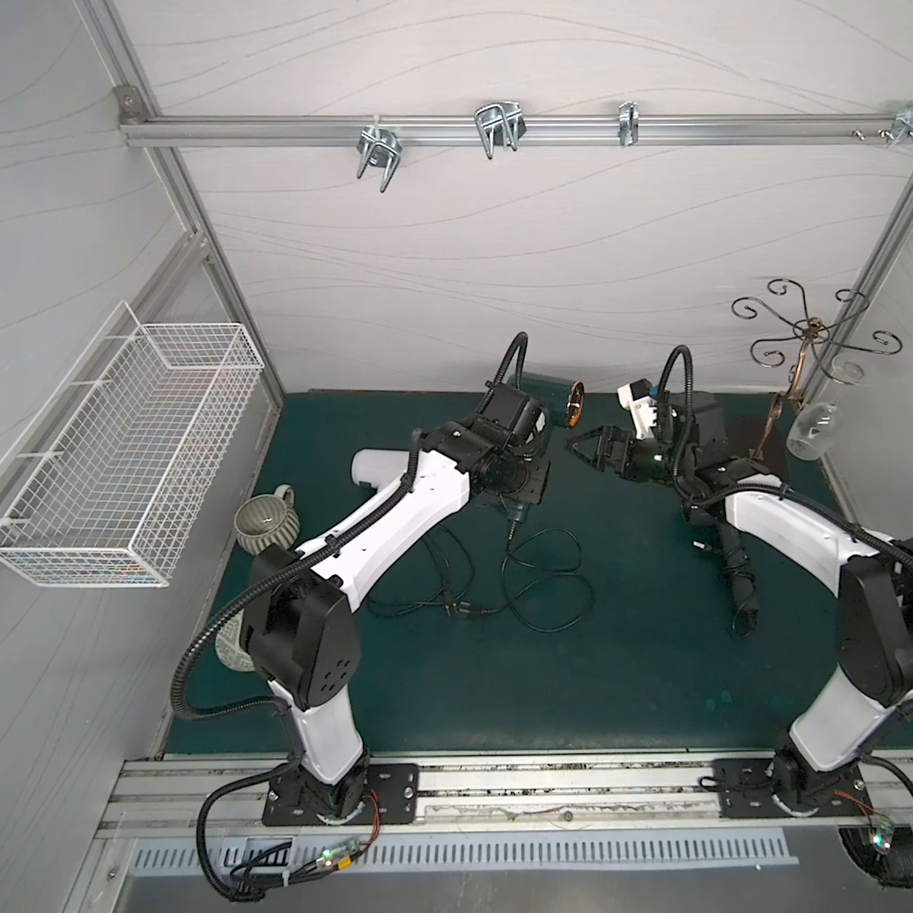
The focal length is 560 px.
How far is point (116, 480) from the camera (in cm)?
70.1
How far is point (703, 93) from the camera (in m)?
0.810
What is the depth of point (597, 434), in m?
0.783
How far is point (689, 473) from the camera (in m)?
0.707
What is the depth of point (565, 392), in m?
0.825
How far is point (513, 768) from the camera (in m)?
0.783
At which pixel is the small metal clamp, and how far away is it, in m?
(628, 127), 0.800 m
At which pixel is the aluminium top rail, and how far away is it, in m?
(137, 131), 0.791 m
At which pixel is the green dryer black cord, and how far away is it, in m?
(466, 612), 0.914 m
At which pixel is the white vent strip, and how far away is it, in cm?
(230, 854), 71.2 cm
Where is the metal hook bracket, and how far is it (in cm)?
(374, 141), 79.6 cm
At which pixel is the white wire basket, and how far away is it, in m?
(116, 479), 0.701 m
